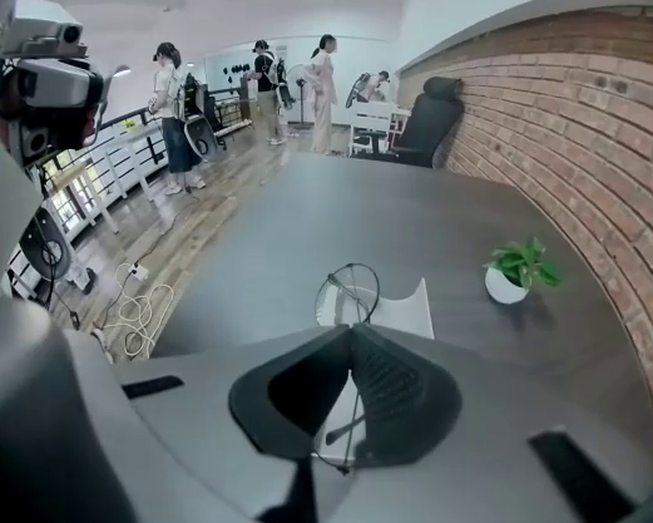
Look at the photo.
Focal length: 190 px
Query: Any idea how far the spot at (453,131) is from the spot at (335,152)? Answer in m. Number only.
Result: 2.131
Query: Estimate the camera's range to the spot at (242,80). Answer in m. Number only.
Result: 3.330
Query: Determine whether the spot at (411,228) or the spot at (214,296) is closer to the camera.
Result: spot at (214,296)
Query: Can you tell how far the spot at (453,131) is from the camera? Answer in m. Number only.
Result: 0.928
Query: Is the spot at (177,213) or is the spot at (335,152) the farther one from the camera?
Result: spot at (335,152)
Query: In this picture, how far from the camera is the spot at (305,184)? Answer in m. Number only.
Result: 0.410
